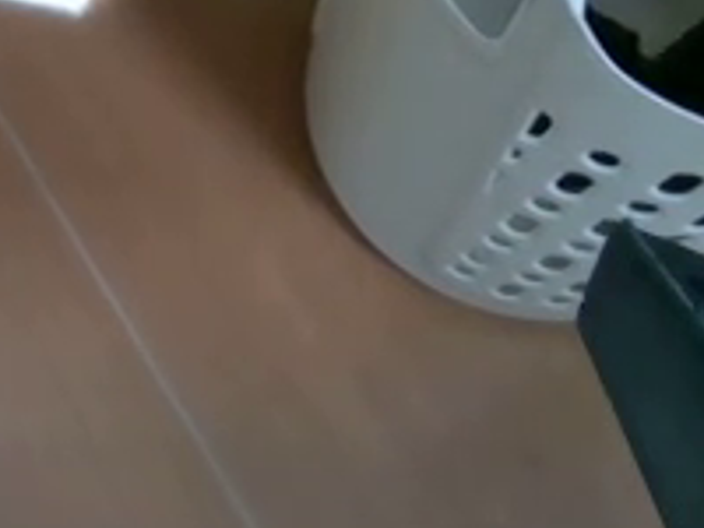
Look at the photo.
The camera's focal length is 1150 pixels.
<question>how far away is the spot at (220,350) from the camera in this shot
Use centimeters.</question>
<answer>I'd say 77.7 centimeters.</answer>
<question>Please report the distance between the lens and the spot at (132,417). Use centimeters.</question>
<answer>About 74.3 centimeters from the camera.</answer>
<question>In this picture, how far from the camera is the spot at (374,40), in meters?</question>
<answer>About 0.657 meters from the camera.</answer>
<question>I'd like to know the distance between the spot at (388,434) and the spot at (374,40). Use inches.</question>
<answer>My estimate is 10.6 inches.</answer>
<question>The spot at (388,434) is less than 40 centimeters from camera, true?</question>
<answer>nope</answer>
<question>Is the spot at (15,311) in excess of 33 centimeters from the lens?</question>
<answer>yep</answer>
